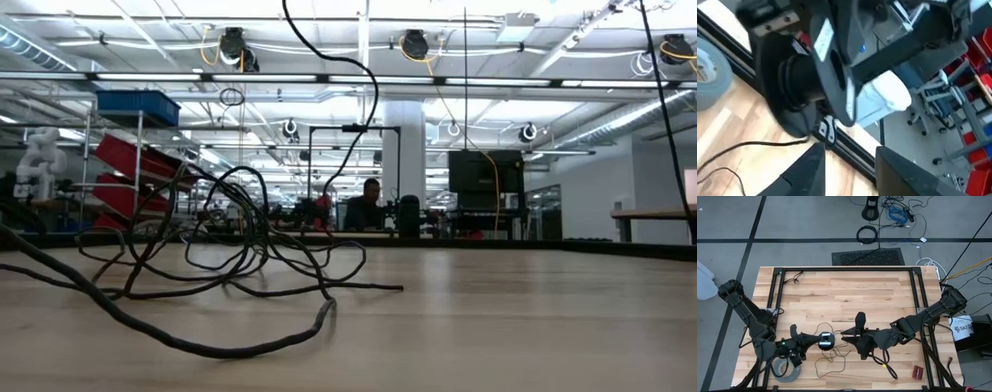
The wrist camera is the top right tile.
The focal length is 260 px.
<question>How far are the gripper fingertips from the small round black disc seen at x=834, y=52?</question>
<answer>3.3 inches</answer>
